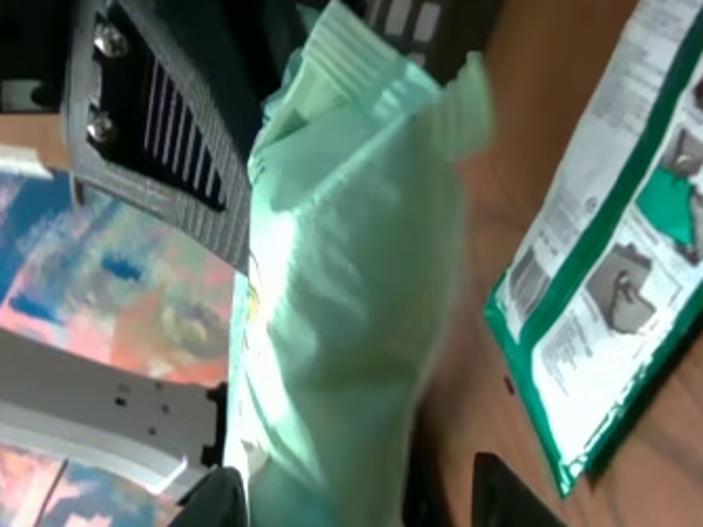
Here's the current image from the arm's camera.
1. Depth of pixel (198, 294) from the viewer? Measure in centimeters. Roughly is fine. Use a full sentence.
Pixel (198, 294) appears at a camera distance of 111 centimeters.
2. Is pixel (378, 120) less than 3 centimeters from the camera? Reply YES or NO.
NO
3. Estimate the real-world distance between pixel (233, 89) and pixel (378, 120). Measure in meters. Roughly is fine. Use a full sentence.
Between pixel (233, 89) and pixel (378, 120), the distance is 0.05 meters.
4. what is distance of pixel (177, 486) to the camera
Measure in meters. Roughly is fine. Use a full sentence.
The camera sees pixel (177, 486) at a depth of 0.44 meters.
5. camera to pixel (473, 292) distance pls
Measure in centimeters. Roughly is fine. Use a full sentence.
Relative to the camera, pixel (473, 292) sits at a depth of 47 centimeters.
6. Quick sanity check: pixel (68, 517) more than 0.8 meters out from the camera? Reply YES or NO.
YES
